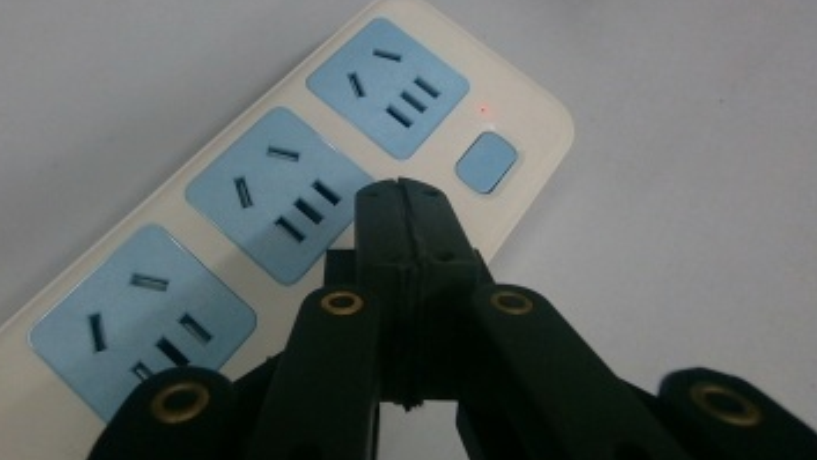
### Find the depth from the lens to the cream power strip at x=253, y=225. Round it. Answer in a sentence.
The depth of the cream power strip at x=253, y=225 is 12 cm.

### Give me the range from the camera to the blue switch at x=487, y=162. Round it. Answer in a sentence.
Relative to the camera, the blue switch at x=487, y=162 sits at a depth of 13 cm.

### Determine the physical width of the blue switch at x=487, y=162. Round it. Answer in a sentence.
Width-wise, the blue switch at x=487, y=162 comes in at 1 cm.

